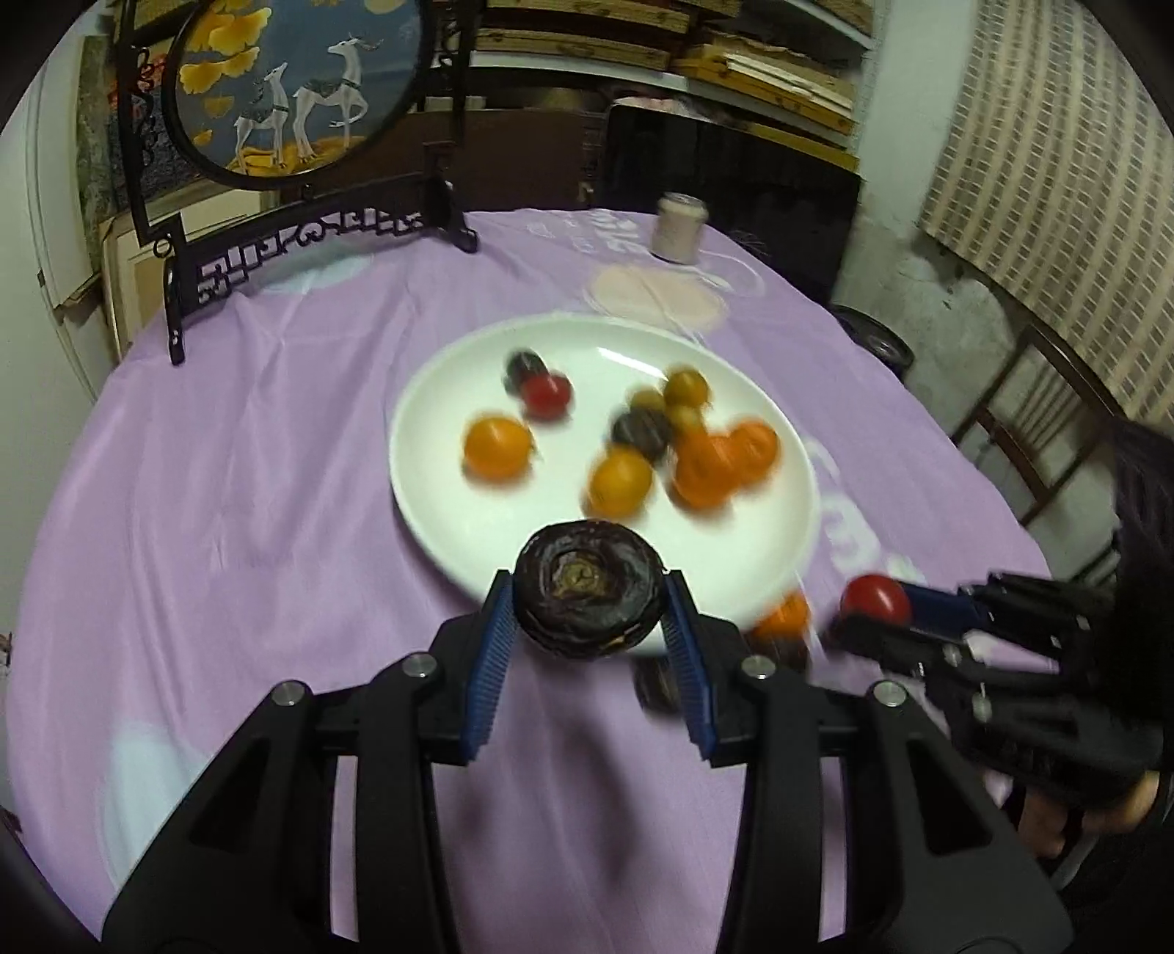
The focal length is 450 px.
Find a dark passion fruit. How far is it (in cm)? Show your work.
Position in the image: (588, 581)
Edge pixels: (513, 591), (663, 587)
Apparent span = sqrt((663 - 513)^2 + (591 - 587)^2) = 150 px
Real span: about 3.9 cm
Distance from the camera = focal length * real span / apparent span = 450 * 3.9 / 150 = 11.7 cm
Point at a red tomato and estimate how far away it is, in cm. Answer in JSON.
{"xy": [874, 594], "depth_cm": 14.2}
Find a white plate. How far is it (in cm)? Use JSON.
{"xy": [743, 558], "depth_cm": 24.4}
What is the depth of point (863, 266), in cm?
136.1
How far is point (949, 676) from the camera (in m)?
0.097
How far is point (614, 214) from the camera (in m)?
0.668
